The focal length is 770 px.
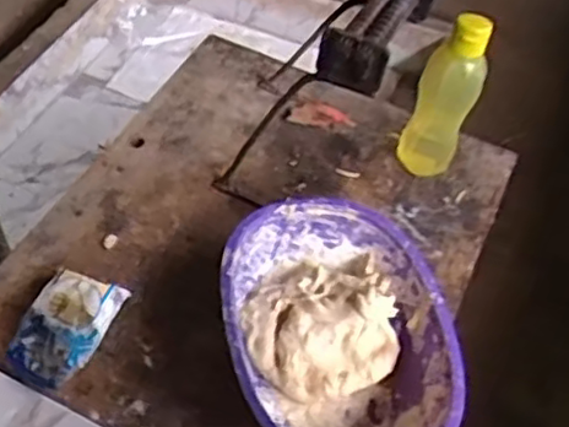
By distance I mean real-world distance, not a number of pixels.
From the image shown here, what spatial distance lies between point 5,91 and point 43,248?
1323mm

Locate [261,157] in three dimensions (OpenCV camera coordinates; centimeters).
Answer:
(-3.0, -7.3, 100.7)

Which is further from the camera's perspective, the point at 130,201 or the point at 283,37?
the point at 283,37

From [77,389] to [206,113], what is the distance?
0.442m

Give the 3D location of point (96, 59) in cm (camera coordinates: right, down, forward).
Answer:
(-58.0, -47.5, 234.7)

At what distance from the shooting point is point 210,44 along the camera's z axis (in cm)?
115.3

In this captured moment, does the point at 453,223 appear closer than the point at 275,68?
Yes

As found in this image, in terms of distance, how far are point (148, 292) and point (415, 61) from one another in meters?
1.727

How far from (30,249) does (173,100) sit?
31.8cm

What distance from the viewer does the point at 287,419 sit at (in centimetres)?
76.1

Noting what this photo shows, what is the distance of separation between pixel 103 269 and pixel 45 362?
135 millimetres

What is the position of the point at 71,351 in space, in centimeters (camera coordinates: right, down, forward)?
(-21.3, 13.8, 76.2)

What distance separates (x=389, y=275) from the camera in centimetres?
85.2

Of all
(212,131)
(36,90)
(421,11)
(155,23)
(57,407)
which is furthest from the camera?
(155,23)

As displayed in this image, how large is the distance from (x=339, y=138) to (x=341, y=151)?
0.119 ft

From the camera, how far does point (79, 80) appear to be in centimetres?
230.8

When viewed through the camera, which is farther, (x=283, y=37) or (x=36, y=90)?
(x=283, y=37)

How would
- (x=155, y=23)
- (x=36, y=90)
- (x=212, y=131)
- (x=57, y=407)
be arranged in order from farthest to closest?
(x=155, y=23), (x=36, y=90), (x=212, y=131), (x=57, y=407)

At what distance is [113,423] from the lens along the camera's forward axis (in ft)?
2.428

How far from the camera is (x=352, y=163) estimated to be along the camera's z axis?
1005mm

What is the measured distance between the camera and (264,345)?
30.53 inches

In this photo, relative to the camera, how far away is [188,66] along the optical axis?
1128mm

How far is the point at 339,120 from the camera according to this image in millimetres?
1066
